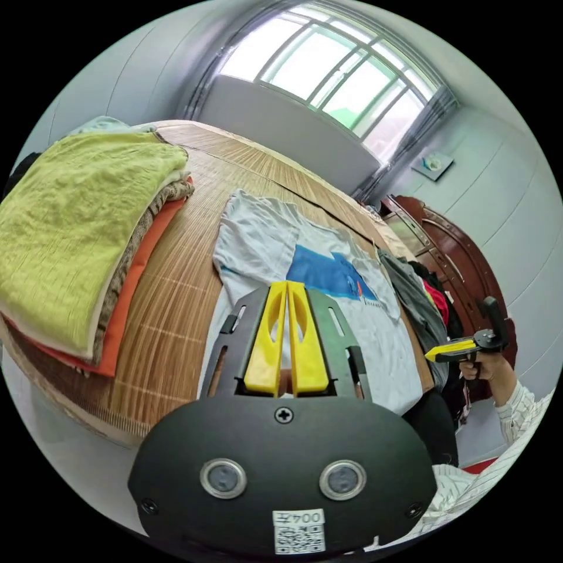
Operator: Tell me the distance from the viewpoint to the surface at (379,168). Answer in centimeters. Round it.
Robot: 261 cm.
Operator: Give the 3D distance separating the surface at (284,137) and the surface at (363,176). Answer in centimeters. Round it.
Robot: 181 cm.
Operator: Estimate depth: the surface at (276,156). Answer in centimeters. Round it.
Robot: 151 cm.
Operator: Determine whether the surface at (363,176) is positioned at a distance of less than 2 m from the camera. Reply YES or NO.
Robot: NO.
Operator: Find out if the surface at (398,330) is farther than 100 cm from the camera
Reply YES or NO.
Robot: NO.
